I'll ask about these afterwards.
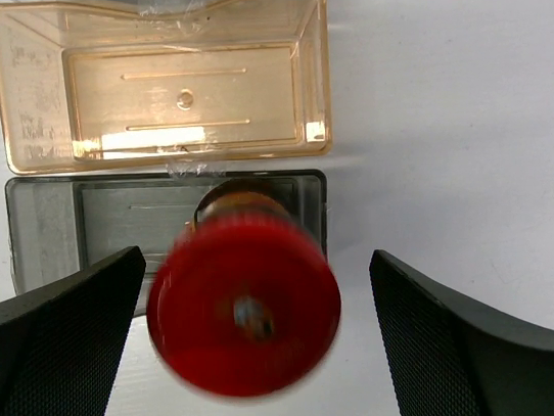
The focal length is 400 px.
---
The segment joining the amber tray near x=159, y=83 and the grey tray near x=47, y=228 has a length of 0.109 metres.
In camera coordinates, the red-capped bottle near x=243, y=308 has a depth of 0.121 metres.
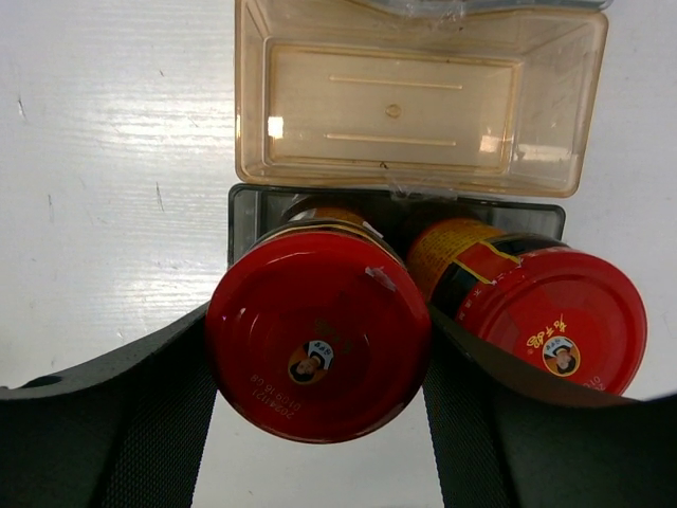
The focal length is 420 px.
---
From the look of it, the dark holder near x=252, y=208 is 0.192 metres from the camera.
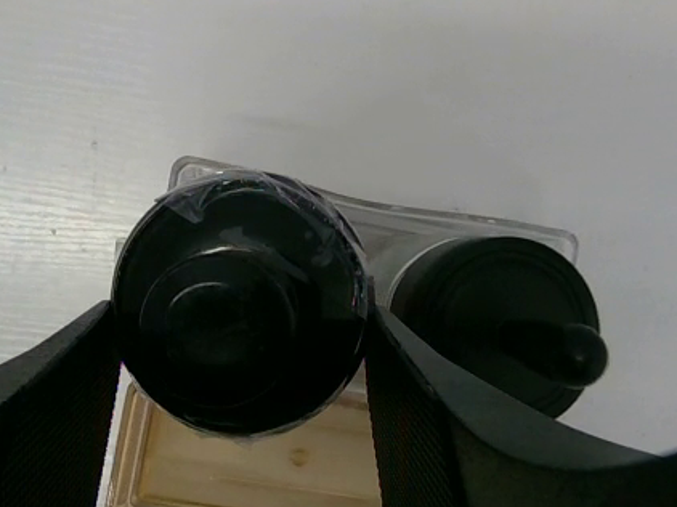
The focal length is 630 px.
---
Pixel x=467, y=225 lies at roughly 0.304 metres from the camera.
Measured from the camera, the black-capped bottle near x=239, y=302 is 0.119 metres away.
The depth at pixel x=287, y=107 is 0.290 metres.
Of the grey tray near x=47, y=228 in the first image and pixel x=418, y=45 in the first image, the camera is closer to the grey tray near x=47, y=228 in the first image.
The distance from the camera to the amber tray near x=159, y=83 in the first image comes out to 0.249 metres.
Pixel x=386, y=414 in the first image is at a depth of 0.287 metres.
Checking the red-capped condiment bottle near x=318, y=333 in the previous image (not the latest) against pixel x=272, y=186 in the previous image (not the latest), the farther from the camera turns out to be pixel x=272, y=186 in the previous image (not the latest).
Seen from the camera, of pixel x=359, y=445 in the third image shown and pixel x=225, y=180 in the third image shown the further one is pixel x=359, y=445 in the third image shown.
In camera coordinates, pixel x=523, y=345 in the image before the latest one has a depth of 0.130 metres.
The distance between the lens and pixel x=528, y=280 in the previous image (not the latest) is 0.128 metres.
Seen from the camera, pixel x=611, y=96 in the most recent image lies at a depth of 0.319 metres.
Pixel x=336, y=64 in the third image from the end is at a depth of 0.253 metres.
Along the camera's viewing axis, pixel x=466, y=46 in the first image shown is 0.256 metres out.
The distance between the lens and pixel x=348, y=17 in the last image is 0.294 metres.
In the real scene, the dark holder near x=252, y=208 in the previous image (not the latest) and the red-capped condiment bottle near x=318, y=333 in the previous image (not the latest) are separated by 0.100 metres, point to point.
